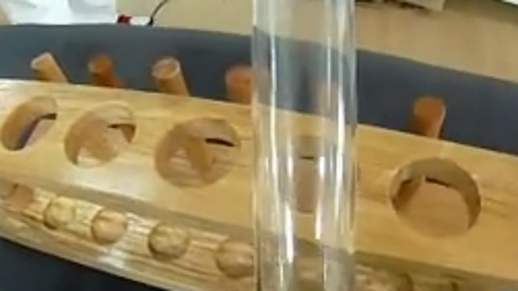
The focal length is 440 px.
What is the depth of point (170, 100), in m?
0.114
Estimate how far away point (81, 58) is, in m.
0.236
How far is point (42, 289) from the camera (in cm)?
17.1
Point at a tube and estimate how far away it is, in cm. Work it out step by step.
Position in the image: (302, 42)
Edge pixels: (256, 236), (351, 236)
Span in pixels = 351 - 256 = 95 px
Physical span ≈ 1.9 cm
Distance = focal length × physical span / span in pixels = 440 × 1.9 / 95 = 8.8 cm
